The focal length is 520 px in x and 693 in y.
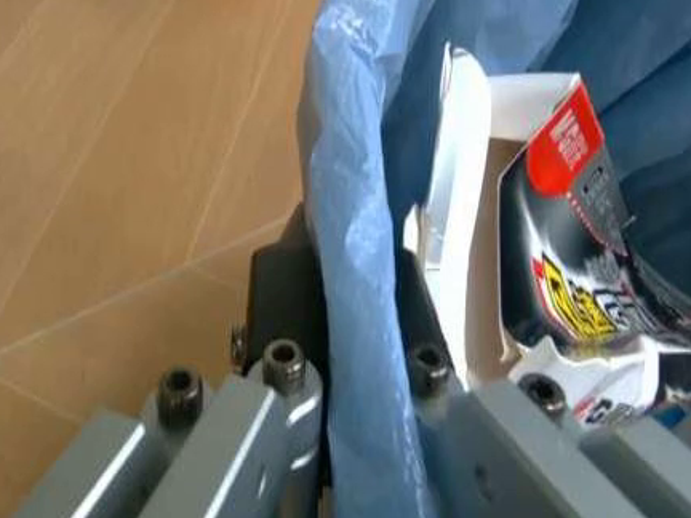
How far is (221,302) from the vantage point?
1.630 feet

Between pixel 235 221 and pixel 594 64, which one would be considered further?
pixel 235 221

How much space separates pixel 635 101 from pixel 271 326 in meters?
0.163

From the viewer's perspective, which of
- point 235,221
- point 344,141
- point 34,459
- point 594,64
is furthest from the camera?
point 235,221

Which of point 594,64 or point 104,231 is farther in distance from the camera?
point 104,231

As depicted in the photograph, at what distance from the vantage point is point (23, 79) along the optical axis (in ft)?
1.789

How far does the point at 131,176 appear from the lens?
52.8 cm

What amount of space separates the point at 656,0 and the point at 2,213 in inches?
21.07

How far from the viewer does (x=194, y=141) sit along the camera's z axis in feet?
1.855

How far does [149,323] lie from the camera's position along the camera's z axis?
0.471 metres

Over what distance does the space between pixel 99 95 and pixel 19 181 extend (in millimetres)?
117

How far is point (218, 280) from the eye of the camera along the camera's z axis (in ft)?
1.657

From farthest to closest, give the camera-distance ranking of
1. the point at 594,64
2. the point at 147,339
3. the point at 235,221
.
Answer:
the point at 235,221, the point at 147,339, the point at 594,64

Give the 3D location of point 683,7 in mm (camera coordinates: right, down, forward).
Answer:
(107, -61, 177)

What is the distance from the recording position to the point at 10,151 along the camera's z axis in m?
0.507

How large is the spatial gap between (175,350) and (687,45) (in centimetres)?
40.7

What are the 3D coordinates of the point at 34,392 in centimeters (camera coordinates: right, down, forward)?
(-27.0, 8.7, 42.3)

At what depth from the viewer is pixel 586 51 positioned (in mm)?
196

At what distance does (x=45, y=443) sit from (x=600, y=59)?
0.437 metres

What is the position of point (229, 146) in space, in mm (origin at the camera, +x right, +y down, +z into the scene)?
(-132, -96, 574)

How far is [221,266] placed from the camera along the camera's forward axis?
512 mm

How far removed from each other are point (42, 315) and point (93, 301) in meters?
0.046

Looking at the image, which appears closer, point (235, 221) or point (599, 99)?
point (599, 99)
